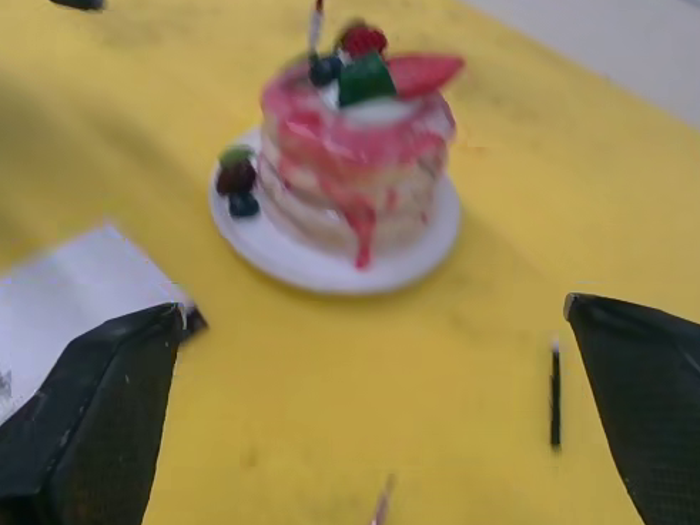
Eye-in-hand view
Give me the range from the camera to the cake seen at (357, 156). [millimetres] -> 213
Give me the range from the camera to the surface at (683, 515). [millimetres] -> 73
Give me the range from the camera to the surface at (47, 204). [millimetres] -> 258
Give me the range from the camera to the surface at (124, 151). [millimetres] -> 289
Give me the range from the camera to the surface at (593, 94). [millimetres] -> 398
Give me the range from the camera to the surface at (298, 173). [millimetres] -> 226
